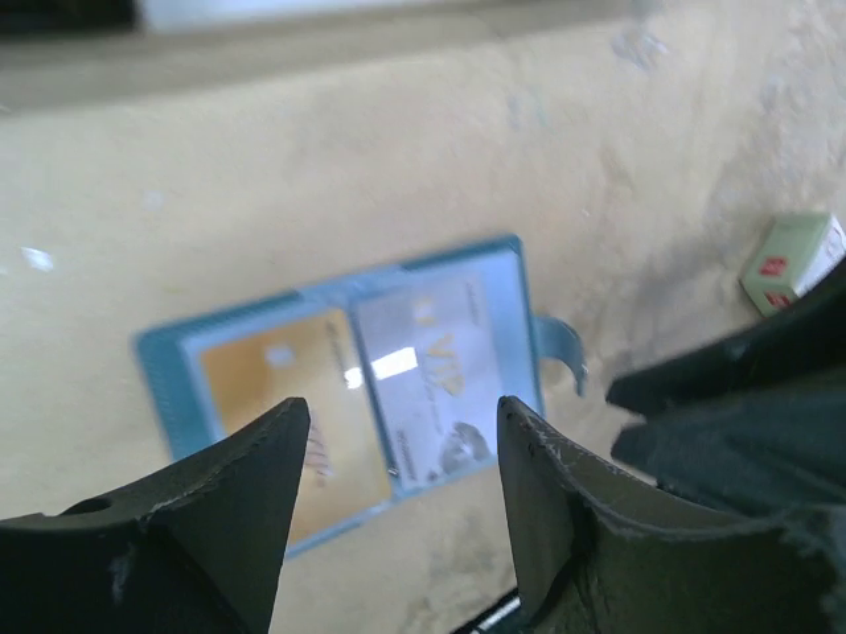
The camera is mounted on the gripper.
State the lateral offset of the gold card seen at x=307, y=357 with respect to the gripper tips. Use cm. 3.8 centimetres left
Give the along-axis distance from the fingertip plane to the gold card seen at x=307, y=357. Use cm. 4.1 centimetres
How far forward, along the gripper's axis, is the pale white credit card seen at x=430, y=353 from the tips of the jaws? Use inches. 2.1 inches
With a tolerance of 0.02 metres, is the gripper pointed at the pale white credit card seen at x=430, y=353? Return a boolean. False
